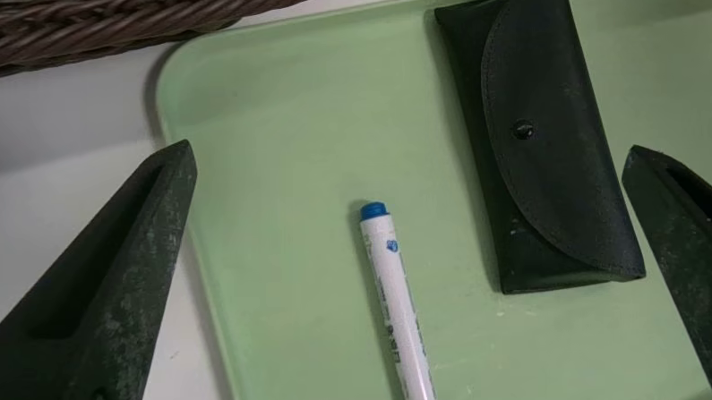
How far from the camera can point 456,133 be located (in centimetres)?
32.4

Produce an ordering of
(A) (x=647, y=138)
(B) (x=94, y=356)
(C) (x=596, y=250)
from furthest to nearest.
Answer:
(A) (x=647, y=138) > (C) (x=596, y=250) > (B) (x=94, y=356)

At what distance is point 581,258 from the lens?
0.943 feet

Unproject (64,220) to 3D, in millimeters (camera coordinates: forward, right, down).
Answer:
(279, -140, 10)

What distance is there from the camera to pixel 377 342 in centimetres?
29.4

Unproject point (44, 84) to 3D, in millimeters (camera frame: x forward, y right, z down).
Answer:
(289, -156, -58)

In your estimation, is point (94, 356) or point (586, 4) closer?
point (94, 356)

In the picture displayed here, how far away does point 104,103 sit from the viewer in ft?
0.960

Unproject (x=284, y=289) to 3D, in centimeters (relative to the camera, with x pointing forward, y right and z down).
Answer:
(29.0, -3.5, 4.4)

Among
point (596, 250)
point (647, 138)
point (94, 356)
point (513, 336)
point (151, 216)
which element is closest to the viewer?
point (94, 356)

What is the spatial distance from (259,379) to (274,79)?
15.4 cm

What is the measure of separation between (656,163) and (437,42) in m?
0.241

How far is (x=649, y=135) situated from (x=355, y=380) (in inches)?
9.05

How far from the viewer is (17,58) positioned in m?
0.197

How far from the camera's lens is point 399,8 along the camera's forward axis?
1.068 ft

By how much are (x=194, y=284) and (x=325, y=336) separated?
2.73 inches

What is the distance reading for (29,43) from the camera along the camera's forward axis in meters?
0.194

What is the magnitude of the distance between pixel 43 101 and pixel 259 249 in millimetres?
130

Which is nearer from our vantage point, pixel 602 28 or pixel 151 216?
pixel 151 216

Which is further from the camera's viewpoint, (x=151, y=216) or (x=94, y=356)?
(x=151, y=216)

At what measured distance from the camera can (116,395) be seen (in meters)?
0.084

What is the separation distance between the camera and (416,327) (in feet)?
0.936

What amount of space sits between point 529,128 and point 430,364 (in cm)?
13.1
